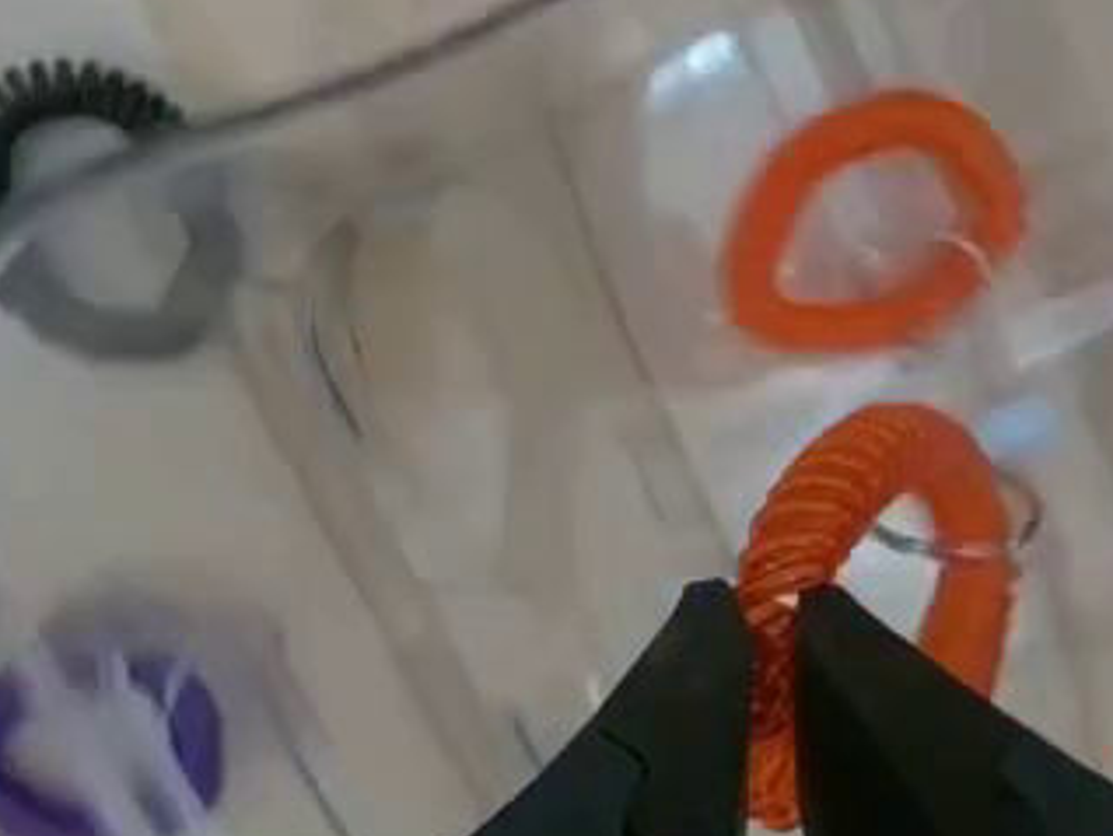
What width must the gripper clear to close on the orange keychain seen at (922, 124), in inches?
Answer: Best guess: 2.3 in.
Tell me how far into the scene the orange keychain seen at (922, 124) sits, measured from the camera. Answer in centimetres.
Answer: 21.2 cm from the camera.
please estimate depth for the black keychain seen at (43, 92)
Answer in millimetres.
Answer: About 197 mm from the camera.
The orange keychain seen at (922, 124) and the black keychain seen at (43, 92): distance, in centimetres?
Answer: They're about 15.7 cm apart.
